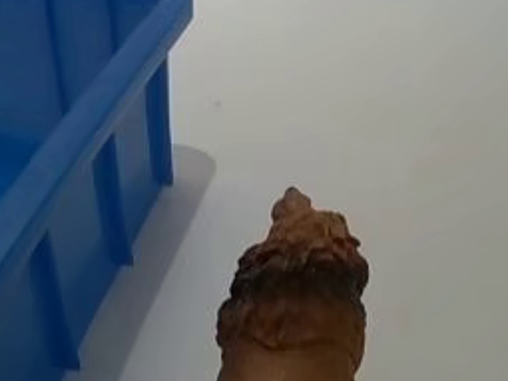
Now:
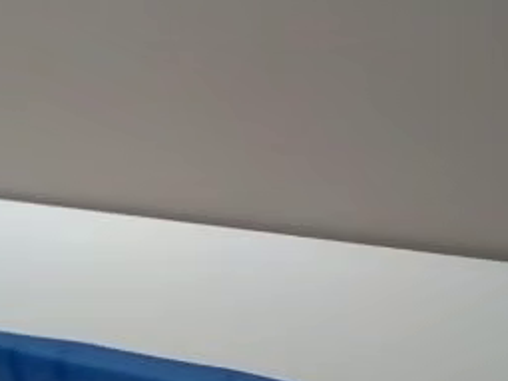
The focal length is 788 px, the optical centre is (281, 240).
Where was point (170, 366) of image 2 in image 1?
out of view
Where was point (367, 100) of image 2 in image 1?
out of view
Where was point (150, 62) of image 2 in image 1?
out of view
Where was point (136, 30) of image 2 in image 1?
out of view
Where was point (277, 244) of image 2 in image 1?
out of view
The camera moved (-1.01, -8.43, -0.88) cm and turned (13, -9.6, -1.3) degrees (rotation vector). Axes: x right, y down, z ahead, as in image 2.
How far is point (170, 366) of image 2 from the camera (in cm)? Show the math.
Match in image 1: out of view, so can't triangulate
Depth by eye ≈ 31.4 cm
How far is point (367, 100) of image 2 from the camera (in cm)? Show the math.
Match in image 1: out of view, so can't triangulate
Depth by eye ≈ 52.3 cm
